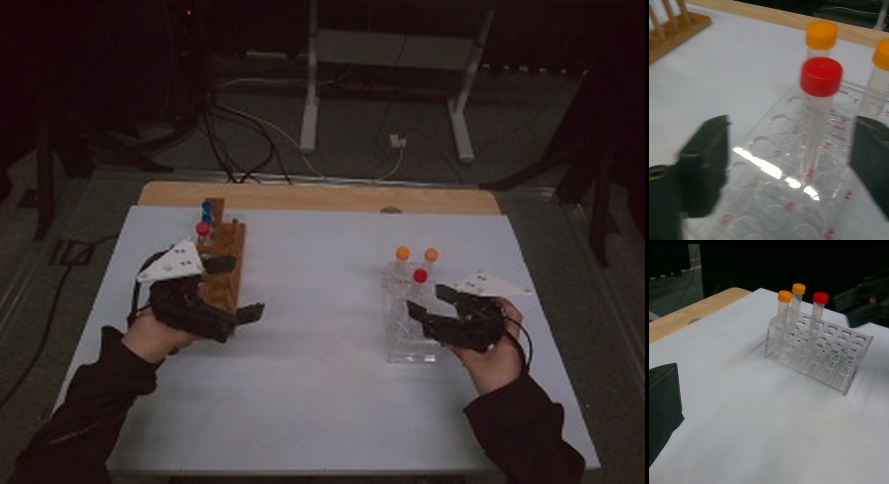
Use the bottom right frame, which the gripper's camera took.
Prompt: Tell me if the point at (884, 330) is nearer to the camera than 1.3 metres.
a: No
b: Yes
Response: b: Yes

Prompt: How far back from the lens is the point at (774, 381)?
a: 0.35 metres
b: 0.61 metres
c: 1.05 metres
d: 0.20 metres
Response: a: 0.35 metres

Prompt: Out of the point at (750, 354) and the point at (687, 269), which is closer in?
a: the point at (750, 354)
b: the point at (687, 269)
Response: a: the point at (750, 354)

